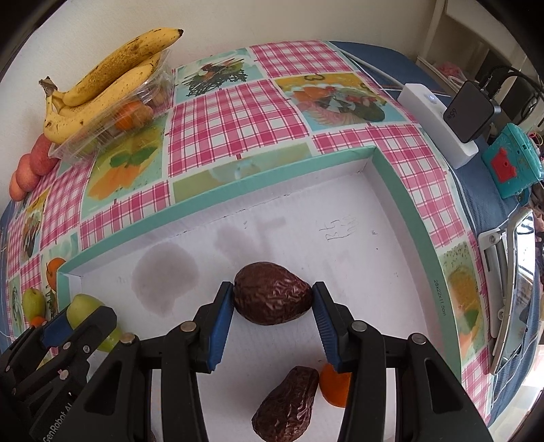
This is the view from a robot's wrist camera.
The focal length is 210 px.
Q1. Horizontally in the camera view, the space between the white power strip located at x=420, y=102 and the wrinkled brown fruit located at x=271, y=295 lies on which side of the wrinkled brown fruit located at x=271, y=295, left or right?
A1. right

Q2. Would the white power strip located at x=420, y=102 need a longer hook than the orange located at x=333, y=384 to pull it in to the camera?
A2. yes

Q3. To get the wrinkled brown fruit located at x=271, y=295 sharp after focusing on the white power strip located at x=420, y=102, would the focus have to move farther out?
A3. no

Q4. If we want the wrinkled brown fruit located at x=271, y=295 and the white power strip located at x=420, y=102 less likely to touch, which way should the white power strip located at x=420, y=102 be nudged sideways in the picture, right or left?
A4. right

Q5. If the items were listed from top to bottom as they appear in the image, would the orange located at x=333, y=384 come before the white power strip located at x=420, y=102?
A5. no

